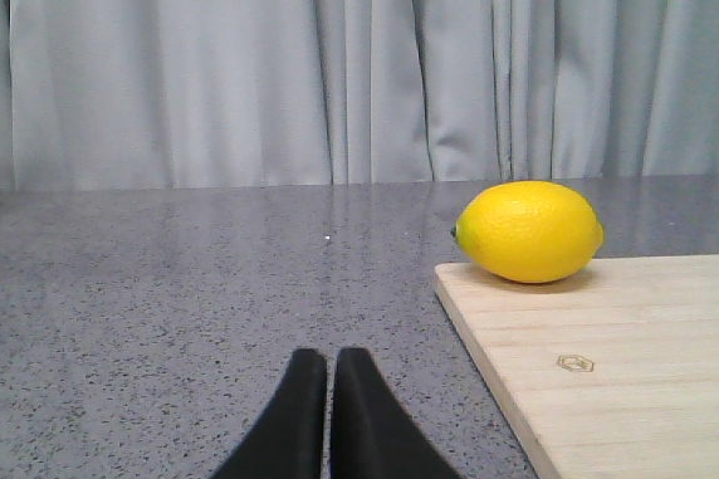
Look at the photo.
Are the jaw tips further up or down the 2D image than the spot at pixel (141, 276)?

down

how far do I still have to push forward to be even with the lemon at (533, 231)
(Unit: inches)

9.5 inches

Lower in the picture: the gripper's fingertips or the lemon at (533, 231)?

the gripper's fingertips

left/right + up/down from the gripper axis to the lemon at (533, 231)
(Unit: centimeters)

right by 12.3 centimeters and down by 6.5 centimeters

